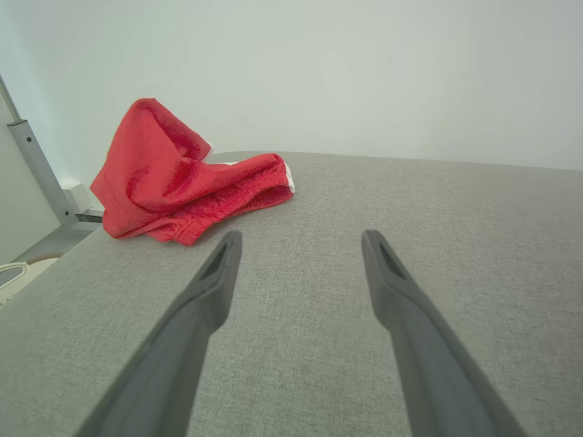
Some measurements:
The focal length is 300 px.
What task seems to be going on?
Picking up or folding cloth
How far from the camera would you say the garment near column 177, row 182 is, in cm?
29.3 cm
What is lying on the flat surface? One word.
Cloth
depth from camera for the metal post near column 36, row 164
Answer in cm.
74.4 cm
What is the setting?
A plain grey tabletop stands in front of a white wall.
